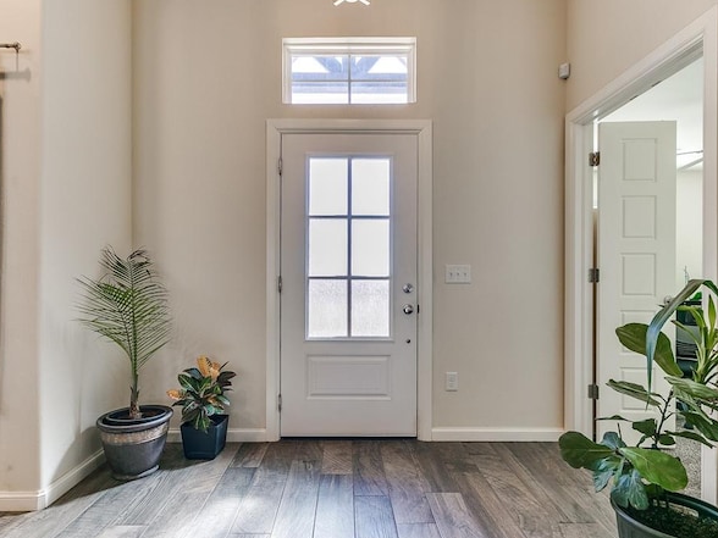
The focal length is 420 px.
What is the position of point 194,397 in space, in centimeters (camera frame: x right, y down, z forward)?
(-98, 76, 247)

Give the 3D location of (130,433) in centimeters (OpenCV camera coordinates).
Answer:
(-121, 87, 219)

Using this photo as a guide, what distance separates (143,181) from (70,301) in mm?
946

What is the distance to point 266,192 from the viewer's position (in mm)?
2740

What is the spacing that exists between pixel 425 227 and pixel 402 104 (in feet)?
2.73

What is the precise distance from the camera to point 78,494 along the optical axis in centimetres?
209

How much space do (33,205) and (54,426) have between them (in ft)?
3.55

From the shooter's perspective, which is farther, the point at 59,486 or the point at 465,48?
the point at 465,48

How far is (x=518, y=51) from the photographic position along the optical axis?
2.76 m

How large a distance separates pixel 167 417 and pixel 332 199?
1641mm

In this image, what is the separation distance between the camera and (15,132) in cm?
198

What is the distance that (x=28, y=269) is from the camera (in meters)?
1.97

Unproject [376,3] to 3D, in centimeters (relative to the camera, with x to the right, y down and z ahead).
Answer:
(12, -175, 275)

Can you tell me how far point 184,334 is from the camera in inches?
108

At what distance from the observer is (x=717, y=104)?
61.4 inches

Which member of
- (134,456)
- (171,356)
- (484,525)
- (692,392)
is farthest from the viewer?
(171,356)

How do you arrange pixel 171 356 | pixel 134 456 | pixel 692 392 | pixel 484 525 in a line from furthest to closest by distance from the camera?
pixel 171 356 > pixel 134 456 > pixel 484 525 > pixel 692 392

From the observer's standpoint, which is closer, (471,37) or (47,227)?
(47,227)

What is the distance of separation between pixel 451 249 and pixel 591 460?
5.18 ft

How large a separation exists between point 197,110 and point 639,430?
2897 millimetres

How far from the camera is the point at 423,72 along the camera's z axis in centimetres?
276

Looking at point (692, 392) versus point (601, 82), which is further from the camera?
point (601, 82)

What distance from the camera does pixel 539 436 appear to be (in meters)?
2.73
